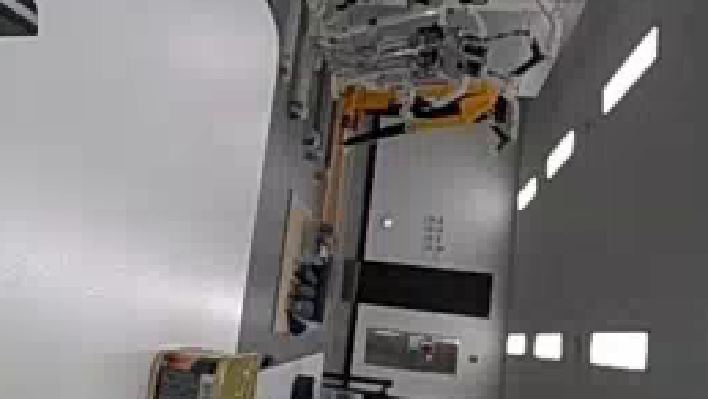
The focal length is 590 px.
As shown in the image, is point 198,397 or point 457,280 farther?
point 457,280

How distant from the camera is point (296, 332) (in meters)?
5.00

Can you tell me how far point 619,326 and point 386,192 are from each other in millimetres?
5561

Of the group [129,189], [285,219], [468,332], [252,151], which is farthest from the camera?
[468,332]

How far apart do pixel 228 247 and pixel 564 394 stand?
21.266 feet

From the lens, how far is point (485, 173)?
10061 mm

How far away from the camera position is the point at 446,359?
969.0 centimetres

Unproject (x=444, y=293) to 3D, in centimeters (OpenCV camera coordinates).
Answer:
(147.8, 157.5, 987.2)

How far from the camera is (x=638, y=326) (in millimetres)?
4609

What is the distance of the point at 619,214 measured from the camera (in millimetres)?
5417

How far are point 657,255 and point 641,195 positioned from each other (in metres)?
0.67

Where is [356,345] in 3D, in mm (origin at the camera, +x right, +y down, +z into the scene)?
(36, 2476, 9901)

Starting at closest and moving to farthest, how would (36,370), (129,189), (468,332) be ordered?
(36,370), (129,189), (468,332)

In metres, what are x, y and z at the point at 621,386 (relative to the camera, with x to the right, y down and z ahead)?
(2.115, 1.491, 4.750)

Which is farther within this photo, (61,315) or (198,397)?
(198,397)

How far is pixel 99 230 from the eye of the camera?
30.5cm

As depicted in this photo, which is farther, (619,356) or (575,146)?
(575,146)

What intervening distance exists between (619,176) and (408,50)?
2.77m

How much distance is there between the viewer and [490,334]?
9.66 m

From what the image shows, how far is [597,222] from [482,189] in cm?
408.7

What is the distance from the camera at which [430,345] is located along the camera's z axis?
9.76 metres

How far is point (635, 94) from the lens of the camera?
536.9cm

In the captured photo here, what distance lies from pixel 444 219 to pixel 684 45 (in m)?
5.77
